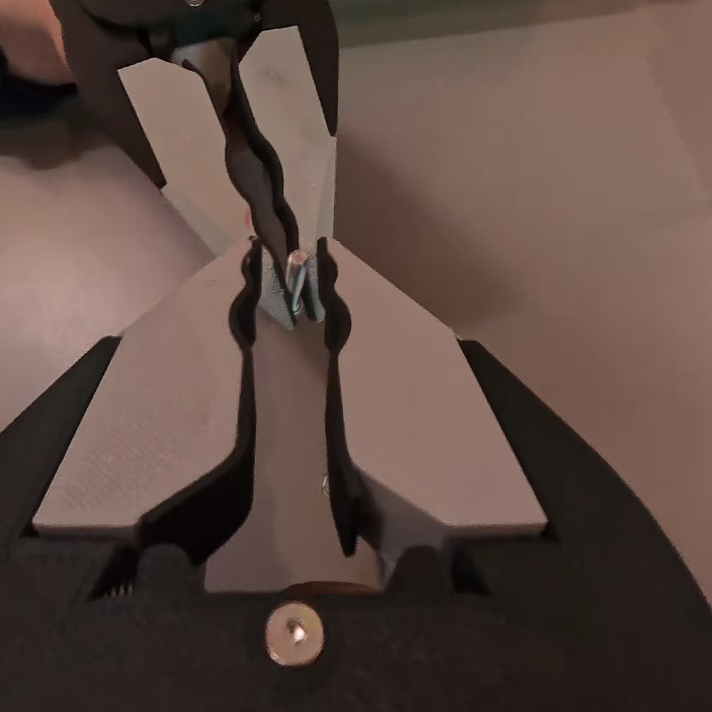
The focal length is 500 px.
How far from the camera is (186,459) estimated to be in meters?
0.072

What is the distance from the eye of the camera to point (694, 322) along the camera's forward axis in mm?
259

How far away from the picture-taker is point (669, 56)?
0.306 meters

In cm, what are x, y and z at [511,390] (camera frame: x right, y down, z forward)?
(2.5, 0.5, 9.0)

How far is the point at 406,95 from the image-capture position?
0.282 meters

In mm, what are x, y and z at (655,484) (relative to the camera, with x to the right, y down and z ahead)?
(121, 50, 236)

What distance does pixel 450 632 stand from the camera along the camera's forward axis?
0.056 meters

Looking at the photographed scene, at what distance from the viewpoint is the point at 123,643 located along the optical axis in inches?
1.99

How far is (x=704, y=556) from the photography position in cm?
23.1

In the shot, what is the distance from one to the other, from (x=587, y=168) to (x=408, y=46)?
127mm

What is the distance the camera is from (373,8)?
0.980 ft

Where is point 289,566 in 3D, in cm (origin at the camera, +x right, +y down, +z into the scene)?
(-2.9, 8.2, 21.2)

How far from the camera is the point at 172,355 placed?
88 mm
